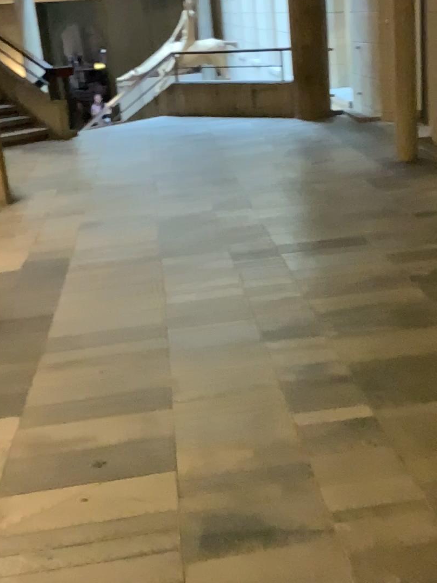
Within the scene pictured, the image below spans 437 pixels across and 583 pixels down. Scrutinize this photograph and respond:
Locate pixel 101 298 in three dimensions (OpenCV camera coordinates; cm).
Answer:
(-65, 4, 492)

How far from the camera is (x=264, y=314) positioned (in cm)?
440

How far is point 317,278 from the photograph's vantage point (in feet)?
15.9

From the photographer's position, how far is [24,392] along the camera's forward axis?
3.82 m

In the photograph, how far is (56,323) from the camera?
15.2 feet

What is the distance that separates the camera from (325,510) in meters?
2.69

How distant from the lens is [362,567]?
240cm

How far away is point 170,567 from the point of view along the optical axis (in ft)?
8.23

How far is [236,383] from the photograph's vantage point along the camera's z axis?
12.0ft

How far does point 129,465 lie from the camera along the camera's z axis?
122 inches

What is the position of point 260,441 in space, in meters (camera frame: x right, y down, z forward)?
(0.15, 0.54, 3.16)

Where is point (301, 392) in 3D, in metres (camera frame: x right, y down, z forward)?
(0.33, 0.41, 3.51)
